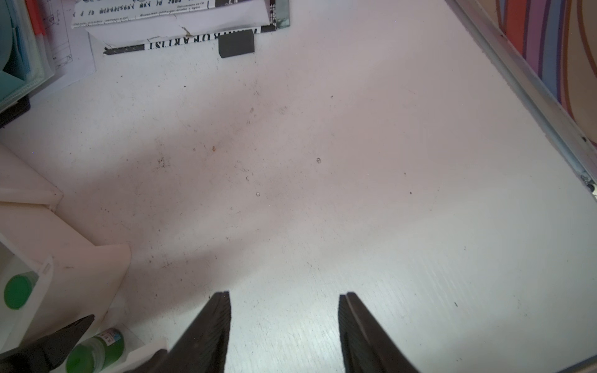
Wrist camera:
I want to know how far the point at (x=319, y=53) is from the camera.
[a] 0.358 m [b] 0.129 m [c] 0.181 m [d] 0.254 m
[d] 0.254 m
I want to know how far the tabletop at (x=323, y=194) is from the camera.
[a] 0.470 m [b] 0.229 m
[b] 0.229 m
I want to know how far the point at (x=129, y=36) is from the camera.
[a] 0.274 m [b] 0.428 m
[a] 0.274 m
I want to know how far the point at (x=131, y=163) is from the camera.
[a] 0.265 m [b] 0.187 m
[a] 0.265 m
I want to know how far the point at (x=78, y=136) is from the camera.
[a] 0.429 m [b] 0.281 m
[b] 0.281 m
